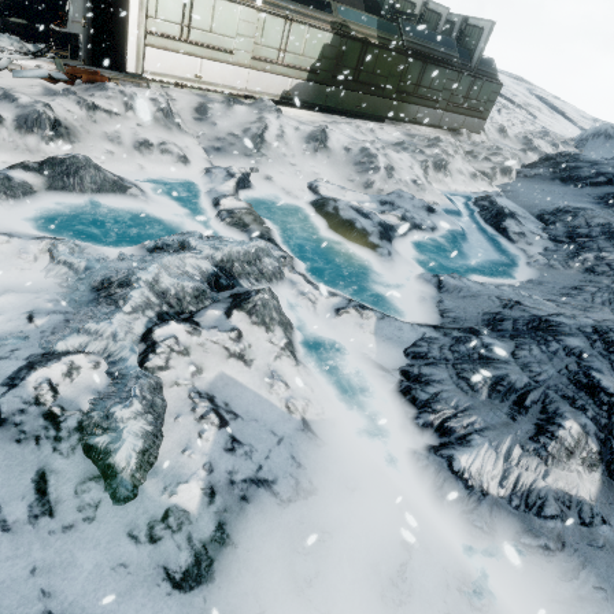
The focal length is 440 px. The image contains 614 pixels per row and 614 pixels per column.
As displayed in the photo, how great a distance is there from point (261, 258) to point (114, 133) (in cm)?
563

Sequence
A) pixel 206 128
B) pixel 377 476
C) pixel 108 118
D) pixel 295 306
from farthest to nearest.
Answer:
pixel 206 128
pixel 108 118
pixel 295 306
pixel 377 476

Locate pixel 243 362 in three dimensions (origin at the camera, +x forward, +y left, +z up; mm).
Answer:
(5215, 765, -654)

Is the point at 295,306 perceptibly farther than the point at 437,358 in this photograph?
Yes

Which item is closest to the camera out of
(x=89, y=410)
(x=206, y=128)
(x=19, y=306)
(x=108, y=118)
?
(x=89, y=410)

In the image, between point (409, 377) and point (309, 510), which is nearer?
point (309, 510)

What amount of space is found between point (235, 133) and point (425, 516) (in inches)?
439

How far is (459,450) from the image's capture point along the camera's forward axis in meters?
5.02

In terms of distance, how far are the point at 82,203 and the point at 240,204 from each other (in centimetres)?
302

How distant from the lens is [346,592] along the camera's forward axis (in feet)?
12.1

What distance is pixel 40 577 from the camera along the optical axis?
3.00m

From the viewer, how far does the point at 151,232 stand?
822 cm

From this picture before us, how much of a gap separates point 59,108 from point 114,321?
7.29 metres

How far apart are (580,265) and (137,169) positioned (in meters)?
11.1

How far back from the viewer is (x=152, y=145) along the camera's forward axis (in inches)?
407

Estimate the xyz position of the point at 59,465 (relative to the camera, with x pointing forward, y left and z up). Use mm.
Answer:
(3597, 2054, -1307)

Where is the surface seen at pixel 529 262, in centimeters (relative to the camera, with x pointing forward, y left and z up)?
(1161, -579, 118)

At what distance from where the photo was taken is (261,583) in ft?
11.5

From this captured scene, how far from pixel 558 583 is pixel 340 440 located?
239 cm

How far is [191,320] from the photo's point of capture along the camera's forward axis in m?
5.39

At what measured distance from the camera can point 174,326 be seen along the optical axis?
5091 millimetres

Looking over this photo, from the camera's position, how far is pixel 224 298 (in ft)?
20.7

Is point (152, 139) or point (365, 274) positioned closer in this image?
point (365, 274)
